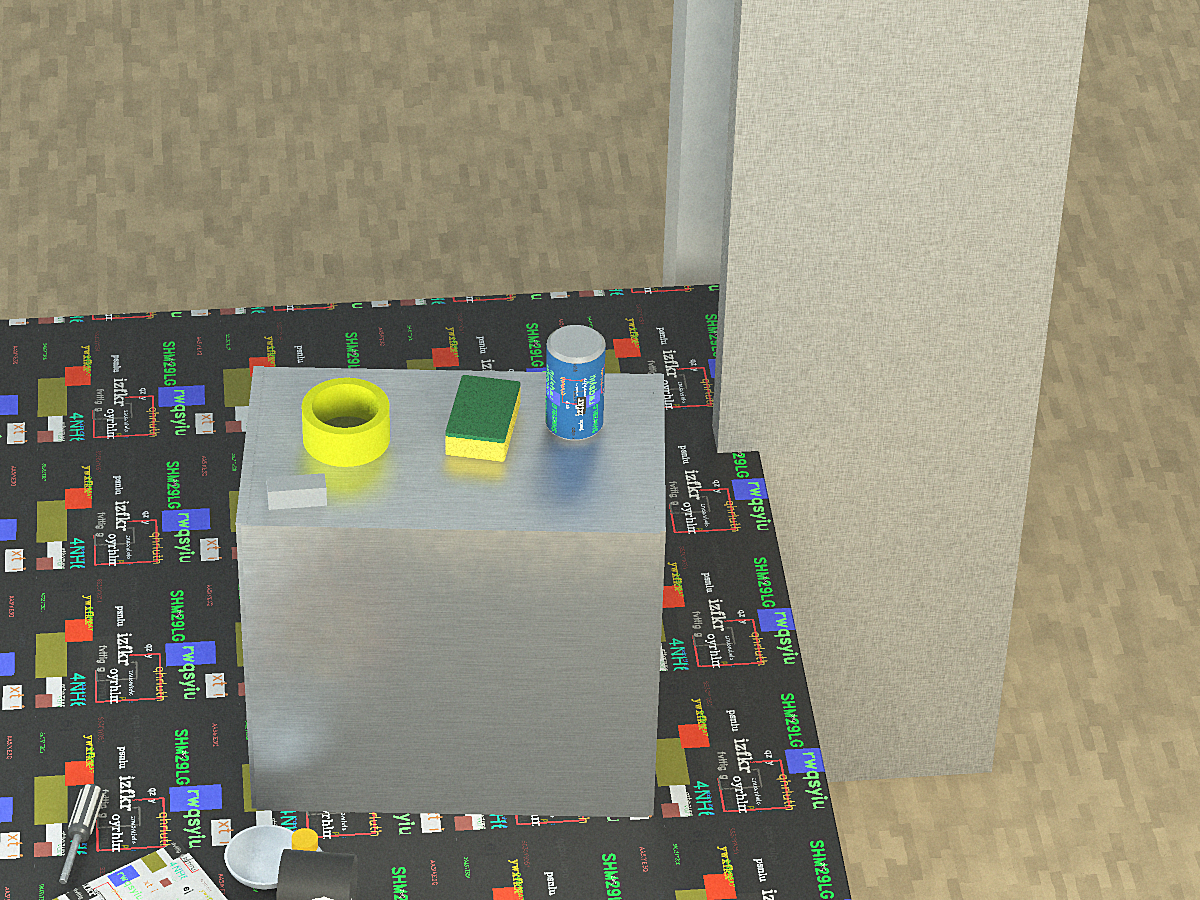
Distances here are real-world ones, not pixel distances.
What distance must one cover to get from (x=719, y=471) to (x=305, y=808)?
2.617 ft

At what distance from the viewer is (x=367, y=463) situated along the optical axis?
4.307 m

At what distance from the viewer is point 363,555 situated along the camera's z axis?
13.954 ft

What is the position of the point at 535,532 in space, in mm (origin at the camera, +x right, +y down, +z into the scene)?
(-71, 91, 4229)

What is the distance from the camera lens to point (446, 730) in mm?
4434

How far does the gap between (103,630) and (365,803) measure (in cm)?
45.5

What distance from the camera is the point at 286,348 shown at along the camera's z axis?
5.168 m

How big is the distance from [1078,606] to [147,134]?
1888 mm

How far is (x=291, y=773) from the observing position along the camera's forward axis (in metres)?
4.482

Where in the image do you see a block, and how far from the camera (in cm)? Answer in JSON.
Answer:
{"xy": [296, 491], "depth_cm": 423.3}

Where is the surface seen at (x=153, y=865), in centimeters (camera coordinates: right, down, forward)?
(-51.8, 48.2, 444.0)

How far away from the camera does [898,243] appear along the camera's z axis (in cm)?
482.4

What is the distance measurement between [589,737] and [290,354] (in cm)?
94.5

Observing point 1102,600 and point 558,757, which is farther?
point 1102,600

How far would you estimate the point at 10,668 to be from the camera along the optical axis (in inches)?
184.83

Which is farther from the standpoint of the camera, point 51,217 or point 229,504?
point 51,217

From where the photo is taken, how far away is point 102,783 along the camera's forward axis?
455.2cm
